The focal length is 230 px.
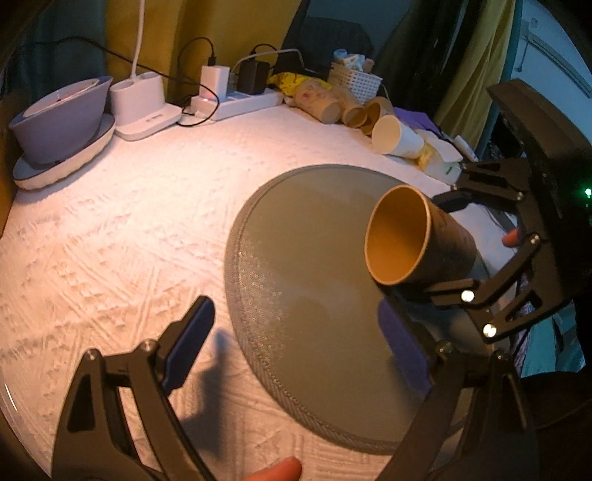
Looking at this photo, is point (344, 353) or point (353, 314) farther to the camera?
point (353, 314)

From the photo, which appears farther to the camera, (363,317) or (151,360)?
(363,317)

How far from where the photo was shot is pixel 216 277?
142mm

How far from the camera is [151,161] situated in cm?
20.4

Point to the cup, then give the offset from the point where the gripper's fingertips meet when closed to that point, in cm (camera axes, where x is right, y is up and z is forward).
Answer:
[411, 240], offset (9.6, 3.4, 3.9)

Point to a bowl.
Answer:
(59, 114)

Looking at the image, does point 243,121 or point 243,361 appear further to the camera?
point 243,121

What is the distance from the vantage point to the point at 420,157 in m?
0.35

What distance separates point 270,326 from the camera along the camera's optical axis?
0.422ft

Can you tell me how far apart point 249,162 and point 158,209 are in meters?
0.12

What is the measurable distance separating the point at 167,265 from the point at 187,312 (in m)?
0.06

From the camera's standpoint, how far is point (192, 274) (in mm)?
138

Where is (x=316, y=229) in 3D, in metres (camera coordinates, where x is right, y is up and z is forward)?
(0.019, 0.009, 0.192)

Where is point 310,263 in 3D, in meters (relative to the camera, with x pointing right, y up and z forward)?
(0.012, -0.017, 0.167)

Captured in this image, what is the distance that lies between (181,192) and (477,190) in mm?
254

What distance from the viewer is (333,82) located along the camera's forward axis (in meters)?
0.44

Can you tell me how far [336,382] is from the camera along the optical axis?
114 mm

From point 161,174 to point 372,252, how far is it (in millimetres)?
211

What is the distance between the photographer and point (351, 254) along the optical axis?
183 mm
